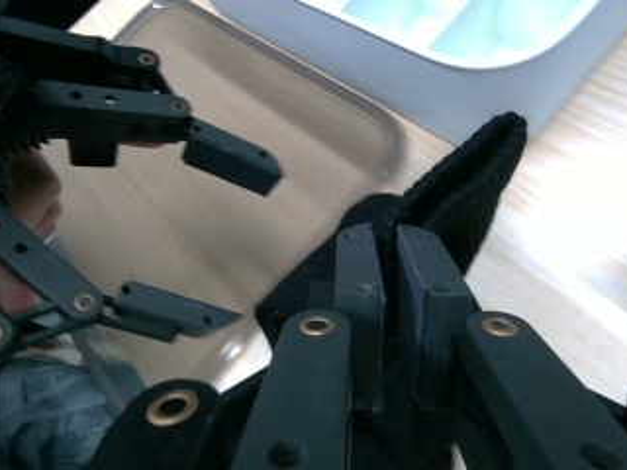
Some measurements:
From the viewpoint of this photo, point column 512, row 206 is 21.3 cm away.
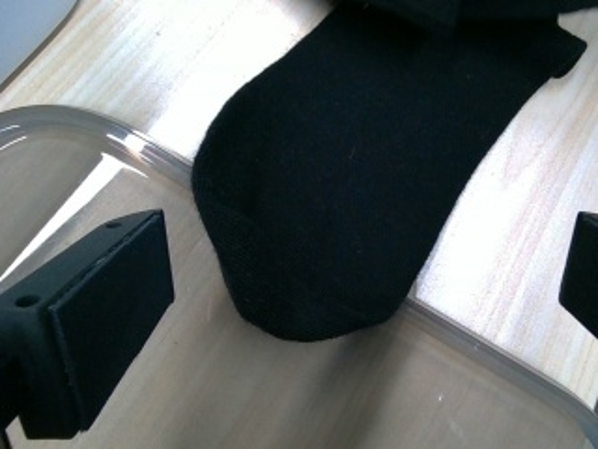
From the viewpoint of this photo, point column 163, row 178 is 13.5 cm away.
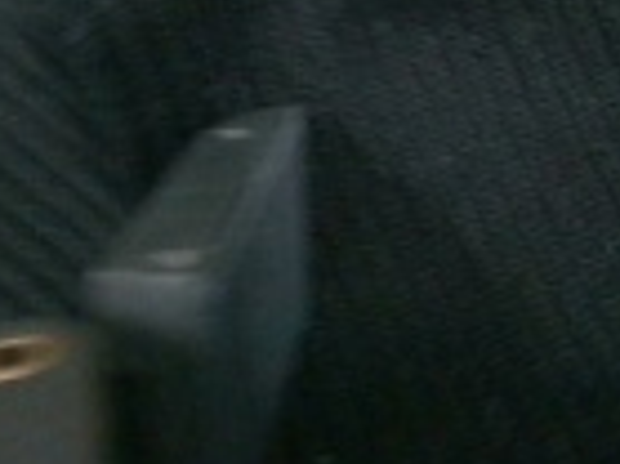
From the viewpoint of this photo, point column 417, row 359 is 9.9 cm away.
